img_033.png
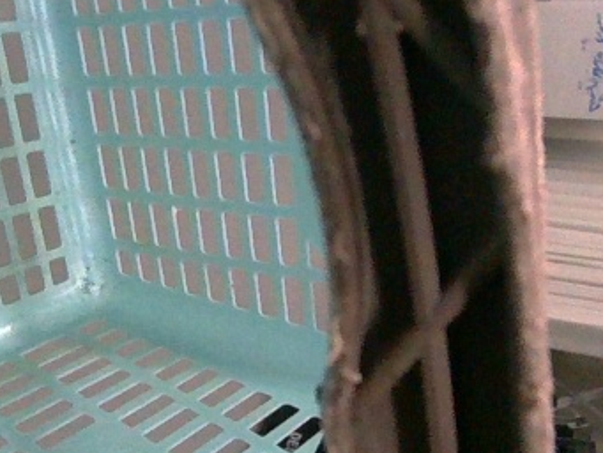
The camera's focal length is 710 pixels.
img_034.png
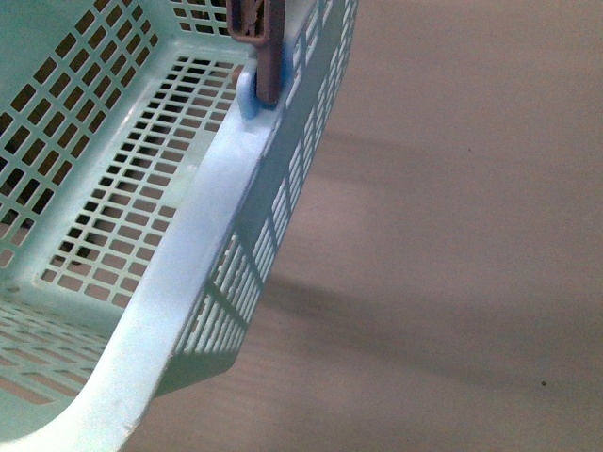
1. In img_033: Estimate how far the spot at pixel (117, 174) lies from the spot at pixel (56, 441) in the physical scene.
approximately 12.7cm
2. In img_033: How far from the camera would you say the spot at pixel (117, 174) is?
approximately 34.4cm
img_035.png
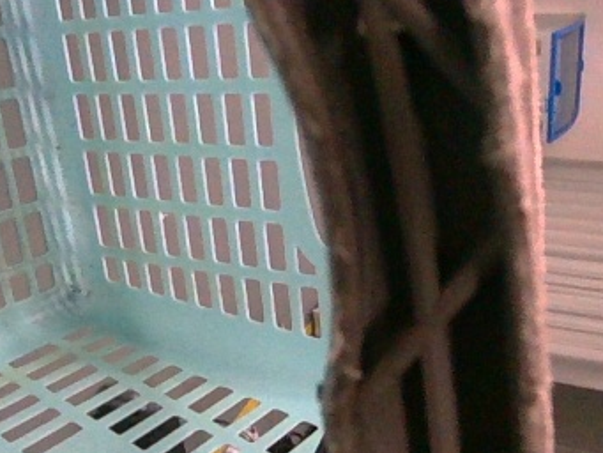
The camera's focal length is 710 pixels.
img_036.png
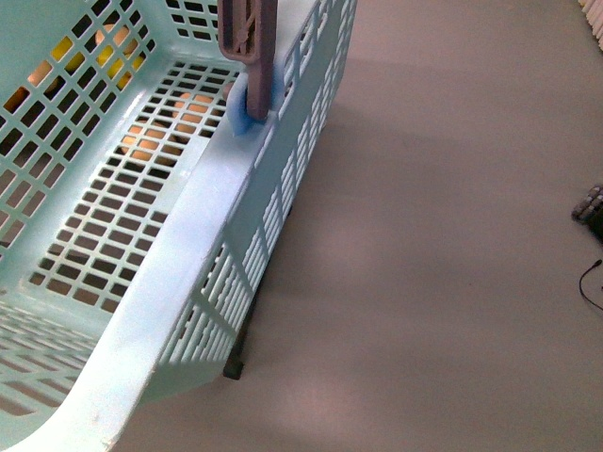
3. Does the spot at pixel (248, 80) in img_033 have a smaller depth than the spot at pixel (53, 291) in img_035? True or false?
true
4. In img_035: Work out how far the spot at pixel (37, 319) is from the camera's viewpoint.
approximately 35.6cm
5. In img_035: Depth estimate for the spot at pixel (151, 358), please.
approximately 34.8cm
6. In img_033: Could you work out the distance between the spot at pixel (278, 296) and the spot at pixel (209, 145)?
approximately 7.1cm
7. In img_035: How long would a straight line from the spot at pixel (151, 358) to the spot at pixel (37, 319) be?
approximately 6.1cm
